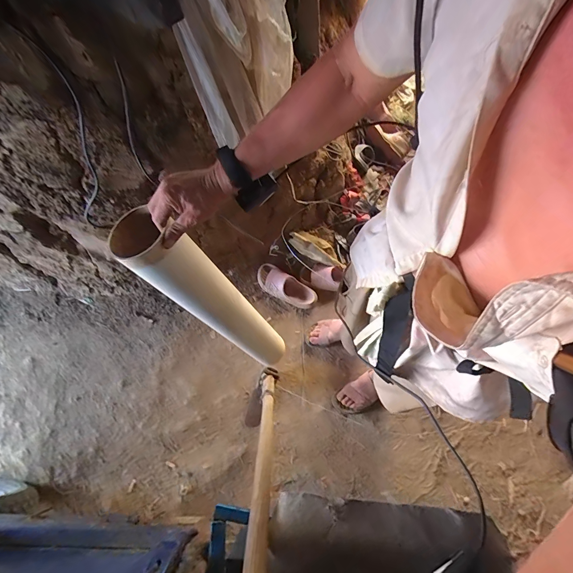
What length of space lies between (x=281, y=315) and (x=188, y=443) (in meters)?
0.594

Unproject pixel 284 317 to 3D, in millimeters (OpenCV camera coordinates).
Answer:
(-10, 133, 1401)

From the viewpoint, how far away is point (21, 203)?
0.898 meters

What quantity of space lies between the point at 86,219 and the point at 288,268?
0.816 meters

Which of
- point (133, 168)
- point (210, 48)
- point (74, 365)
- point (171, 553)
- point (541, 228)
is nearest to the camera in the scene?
point (541, 228)

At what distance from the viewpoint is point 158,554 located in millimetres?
448

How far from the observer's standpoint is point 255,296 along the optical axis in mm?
1428

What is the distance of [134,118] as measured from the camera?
77.1cm

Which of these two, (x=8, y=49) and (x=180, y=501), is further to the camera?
(x=180, y=501)

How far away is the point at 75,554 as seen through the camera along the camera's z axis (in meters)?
0.600

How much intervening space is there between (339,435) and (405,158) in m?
1.450

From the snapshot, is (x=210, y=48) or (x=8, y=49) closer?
(x=8, y=49)

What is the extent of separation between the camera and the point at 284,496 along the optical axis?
54.7 cm

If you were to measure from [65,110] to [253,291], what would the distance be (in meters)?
0.897

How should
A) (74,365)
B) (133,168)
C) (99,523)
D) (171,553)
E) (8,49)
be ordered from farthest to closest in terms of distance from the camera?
(74,365) > (133,168) > (99,523) > (8,49) > (171,553)

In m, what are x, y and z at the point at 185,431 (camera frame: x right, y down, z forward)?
(-0.372, 0.530, 1.210)

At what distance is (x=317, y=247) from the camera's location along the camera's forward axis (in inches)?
56.77

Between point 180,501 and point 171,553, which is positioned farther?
point 180,501

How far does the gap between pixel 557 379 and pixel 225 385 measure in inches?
46.00

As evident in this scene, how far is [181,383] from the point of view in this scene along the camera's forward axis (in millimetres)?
1260

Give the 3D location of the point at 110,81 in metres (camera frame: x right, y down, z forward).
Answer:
(-0.382, -0.445, 0.716)

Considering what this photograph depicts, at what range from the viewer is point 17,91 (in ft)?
2.150

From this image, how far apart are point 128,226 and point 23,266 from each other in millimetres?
933
